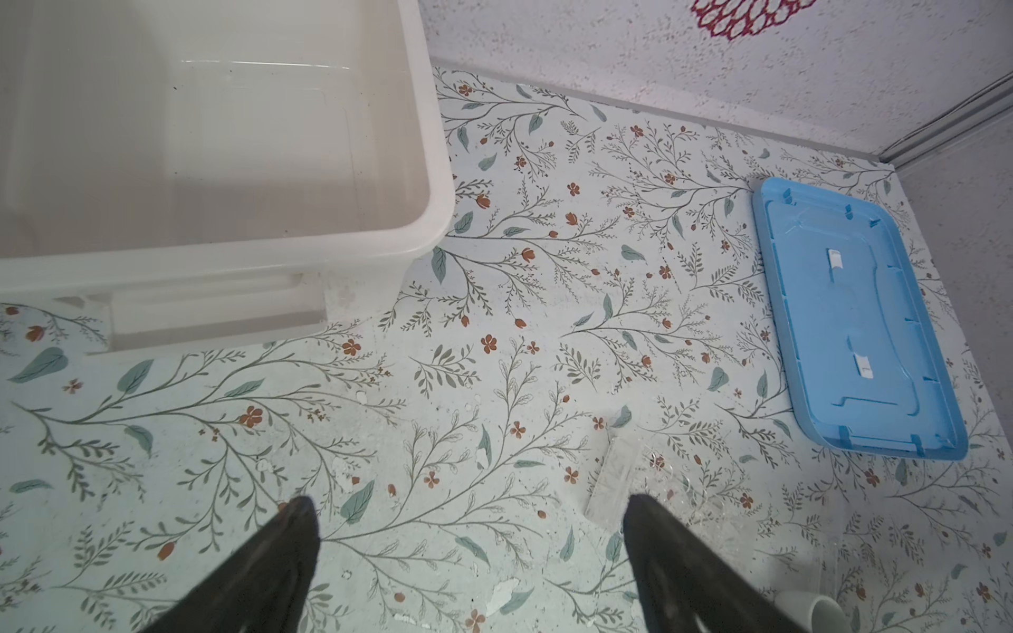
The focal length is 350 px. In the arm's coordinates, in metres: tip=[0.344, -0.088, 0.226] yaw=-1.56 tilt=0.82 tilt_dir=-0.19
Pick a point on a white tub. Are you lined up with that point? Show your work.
White tub: pixel (227, 188)
Where the gripper would land if lowered straight down: (419, 468)
Gap right in the picture ≈ -0.189 m
Gap up in the picture ≈ 0.233 m
Picture right, in the arm's axes = (cos(yaw), sin(yaw)) = (cos(-1.56), sin(-1.56)) = (0.011, -1.000)
Picture up, in the arm's axes = (-sin(yaw), cos(yaw)) = (1.000, 0.011)
Move = gap right × picture right + gap up × picture up = -0.189 × (0.011, -1.000) + 0.233 × (1.000, 0.011) = (0.231, 0.192) m
Target = tip + move = (0.344, -0.088) + (0.231, 0.192) = (0.575, 0.104) m
Length of the move = √(0.231² + 0.192²) = 0.300 m
Lined up (within 0.02 m)? 0.300 ≥ 0.02, so no
